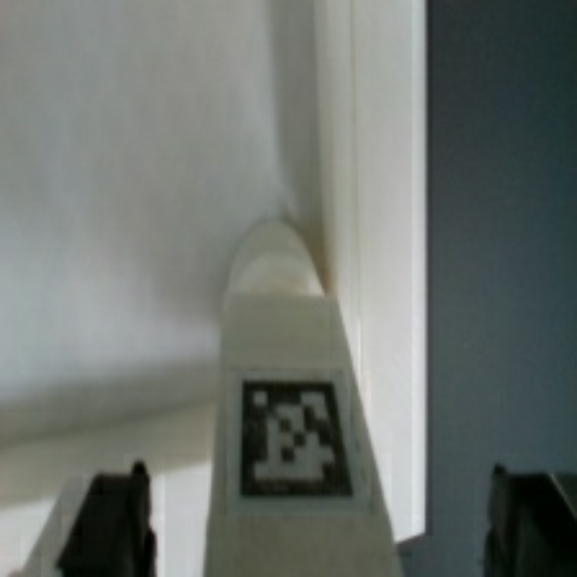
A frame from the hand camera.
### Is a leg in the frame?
yes

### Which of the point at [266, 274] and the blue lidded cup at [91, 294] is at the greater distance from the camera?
I can't tell, because I don't see any blue lidded cup.

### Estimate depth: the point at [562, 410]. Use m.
about 0.170 meters

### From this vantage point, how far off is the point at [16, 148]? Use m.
about 0.130 meters

